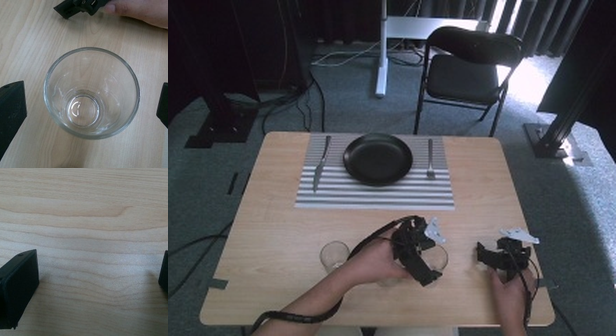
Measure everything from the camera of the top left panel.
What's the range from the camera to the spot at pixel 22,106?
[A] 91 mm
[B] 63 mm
[A] 91 mm
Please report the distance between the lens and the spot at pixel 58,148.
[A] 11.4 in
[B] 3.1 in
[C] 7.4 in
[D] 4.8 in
[C] 7.4 in
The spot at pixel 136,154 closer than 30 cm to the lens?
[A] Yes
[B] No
[A] Yes
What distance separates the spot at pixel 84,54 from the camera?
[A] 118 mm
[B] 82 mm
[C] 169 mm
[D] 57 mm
[A] 118 mm
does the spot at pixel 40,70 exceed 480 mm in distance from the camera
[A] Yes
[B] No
[B] No
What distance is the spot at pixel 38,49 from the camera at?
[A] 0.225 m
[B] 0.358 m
[A] 0.225 m
